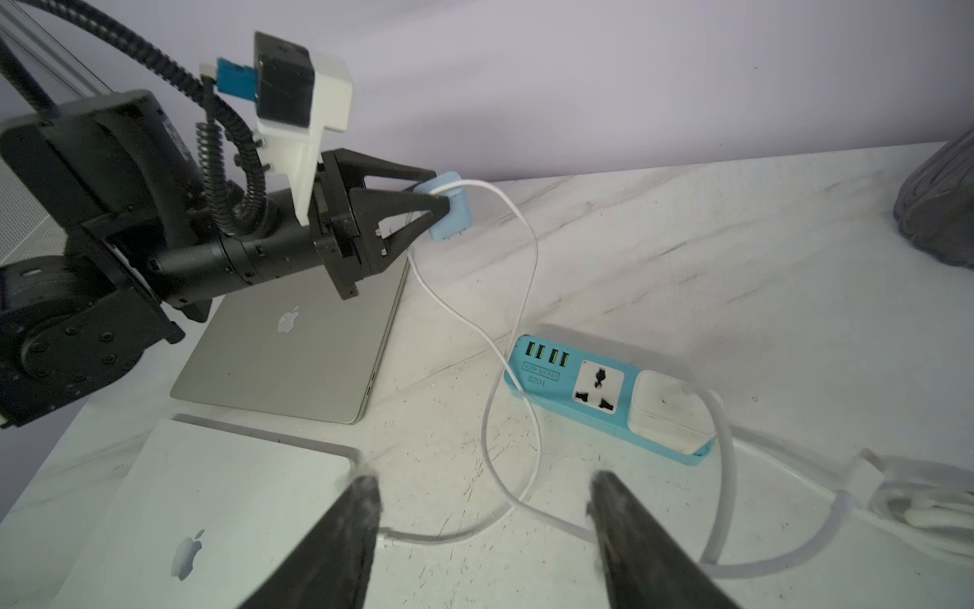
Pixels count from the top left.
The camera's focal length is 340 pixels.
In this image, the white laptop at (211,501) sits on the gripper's left.
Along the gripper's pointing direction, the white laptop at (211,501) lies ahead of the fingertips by 6.6 in.
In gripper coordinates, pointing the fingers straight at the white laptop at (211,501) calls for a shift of 11.2 in to the left and 9.8 in down.
